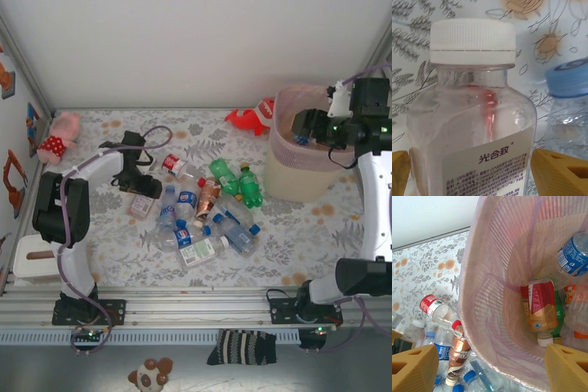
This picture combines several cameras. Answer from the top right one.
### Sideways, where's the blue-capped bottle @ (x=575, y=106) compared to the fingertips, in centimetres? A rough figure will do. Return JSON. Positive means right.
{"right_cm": 9}

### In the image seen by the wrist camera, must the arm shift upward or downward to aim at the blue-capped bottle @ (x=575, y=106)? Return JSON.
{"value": "up"}

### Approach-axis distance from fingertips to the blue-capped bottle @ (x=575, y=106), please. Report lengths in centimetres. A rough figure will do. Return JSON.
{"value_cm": 5}

